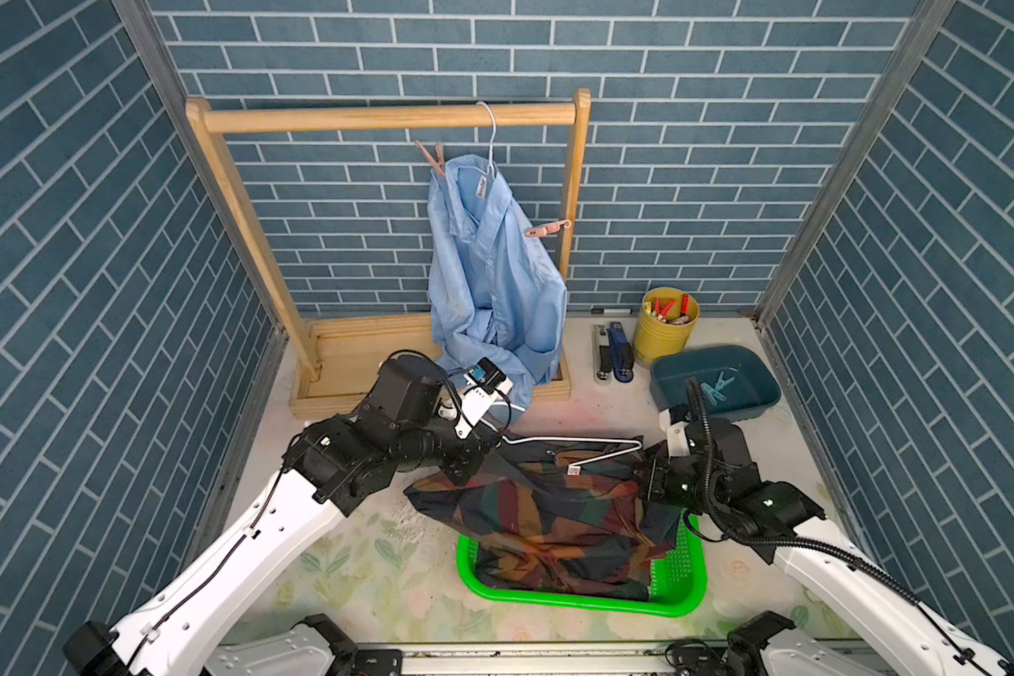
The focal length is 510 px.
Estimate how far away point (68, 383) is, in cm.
66.2
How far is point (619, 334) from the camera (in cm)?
114.6
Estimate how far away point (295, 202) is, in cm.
103.4
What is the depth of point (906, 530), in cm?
84.2
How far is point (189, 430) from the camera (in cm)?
92.1
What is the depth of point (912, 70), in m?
0.82
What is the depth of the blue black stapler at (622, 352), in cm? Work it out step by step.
Physical span ≈ 14.4 cm
Opposite edges: (616, 321), (627, 382)
Span in pixels = √((627 - 616)² + (382 - 321)²) = 62 px
Depth = focal length · physical span / span in pixels = 510 · 14.4 / 62 = 118.5 cm
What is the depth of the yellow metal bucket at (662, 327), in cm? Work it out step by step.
Physical span ≈ 18.0 cm
Opposite edges: (645, 367), (678, 287)
Span in pixels = √((678 - 645)² + (367 - 287)²) = 87 px
Depth = focal length · physical span / span in pixels = 510 · 18.0 / 87 = 105.5 cm
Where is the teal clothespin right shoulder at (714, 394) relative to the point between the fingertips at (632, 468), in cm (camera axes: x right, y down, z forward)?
24.0, -10.3, 25.8
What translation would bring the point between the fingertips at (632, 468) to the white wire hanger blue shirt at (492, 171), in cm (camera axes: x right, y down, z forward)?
-22.4, -46.4, -4.1
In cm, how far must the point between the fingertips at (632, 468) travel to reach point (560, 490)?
13.4
